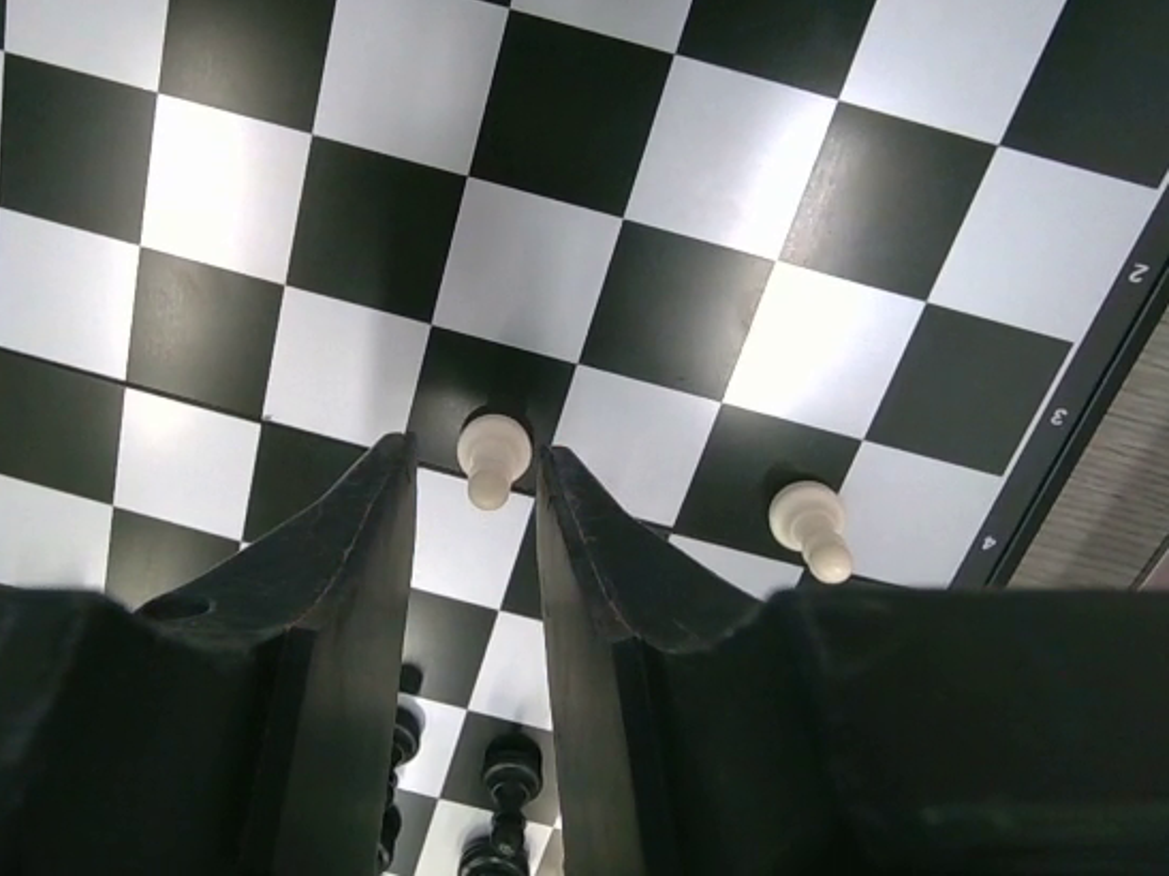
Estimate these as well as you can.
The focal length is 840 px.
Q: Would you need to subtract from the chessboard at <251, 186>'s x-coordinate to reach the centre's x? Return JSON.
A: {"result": "no"}
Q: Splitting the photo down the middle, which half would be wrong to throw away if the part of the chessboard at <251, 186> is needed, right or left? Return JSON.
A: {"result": "left"}
